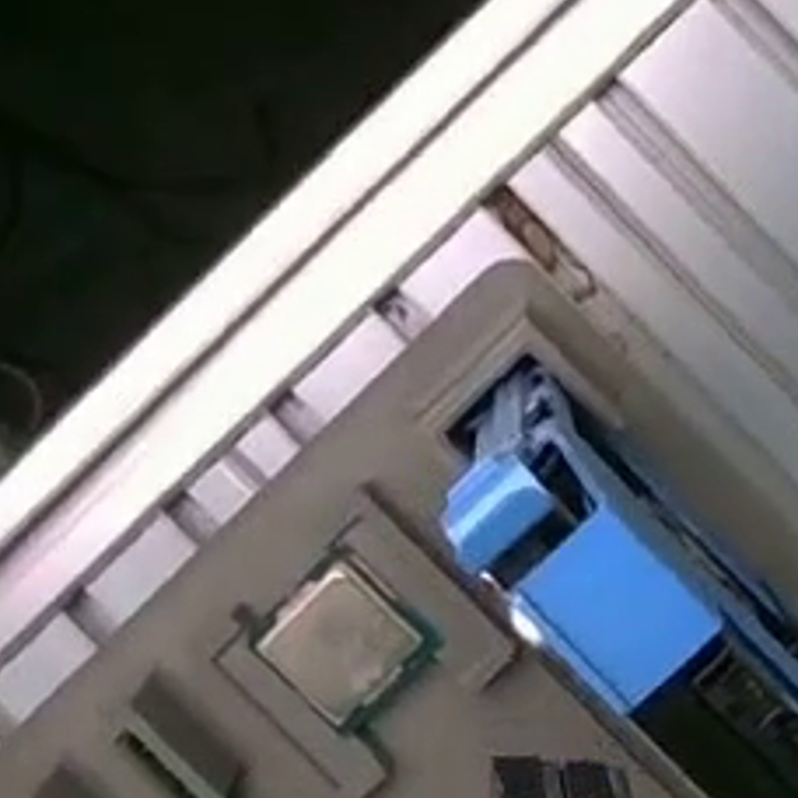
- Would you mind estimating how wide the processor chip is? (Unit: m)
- 0.035 meters
